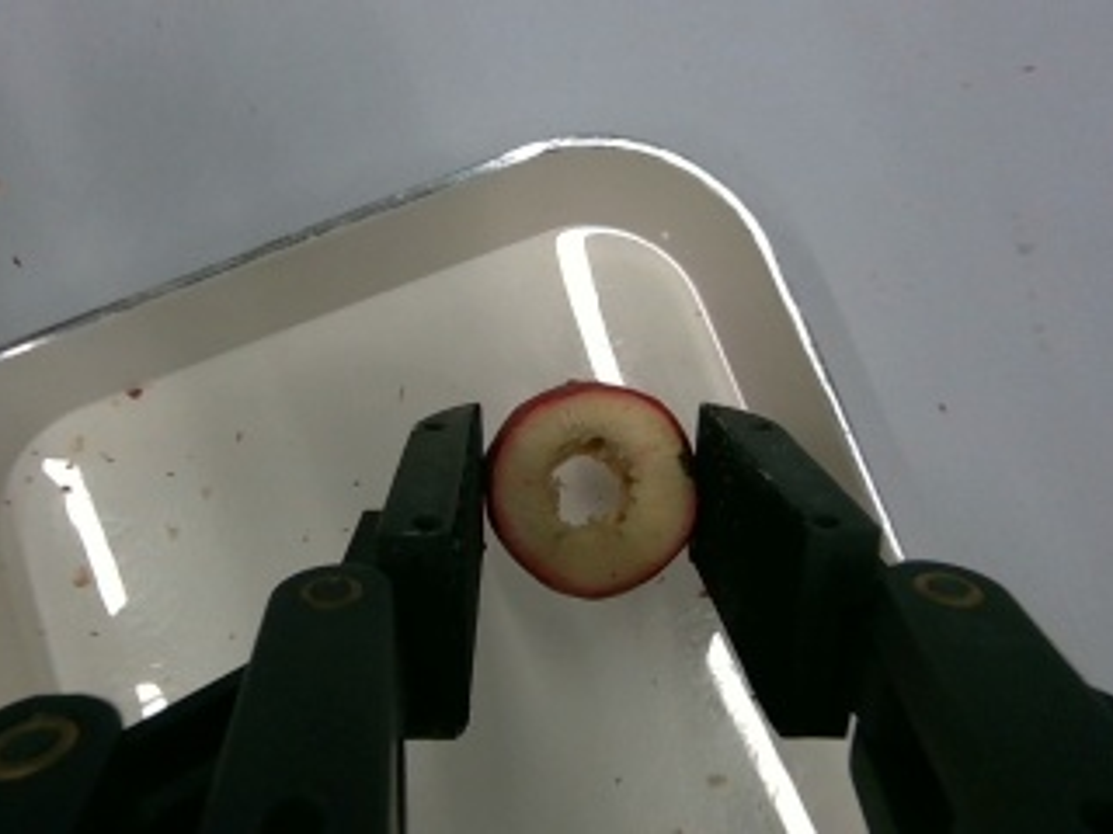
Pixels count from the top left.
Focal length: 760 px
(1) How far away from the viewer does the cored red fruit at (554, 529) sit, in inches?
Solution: It's roughly 3.4 in from the lens.
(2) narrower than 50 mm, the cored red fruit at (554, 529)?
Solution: Yes
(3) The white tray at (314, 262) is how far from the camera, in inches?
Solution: Somewhere near 4.9 in.
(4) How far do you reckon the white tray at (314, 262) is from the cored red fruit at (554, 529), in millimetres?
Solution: Roughly 67 mm in a straight line.
